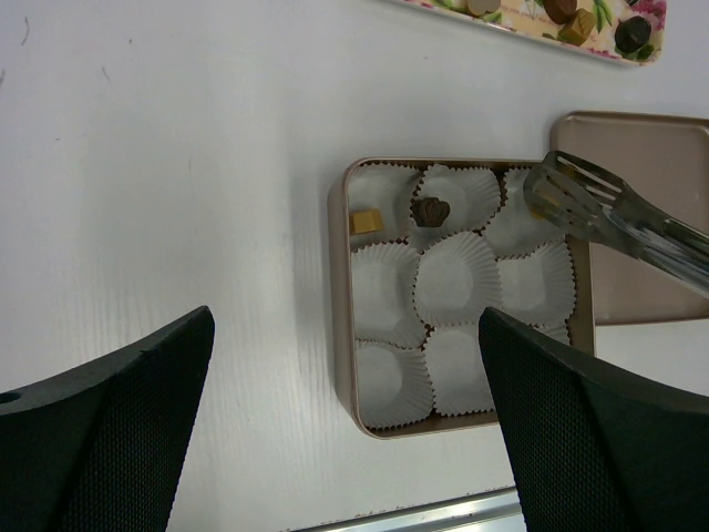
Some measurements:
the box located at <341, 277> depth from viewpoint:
29.8 cm
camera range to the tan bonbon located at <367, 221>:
30.9 cm
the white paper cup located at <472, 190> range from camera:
33.7 cm
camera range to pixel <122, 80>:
29.5 cm
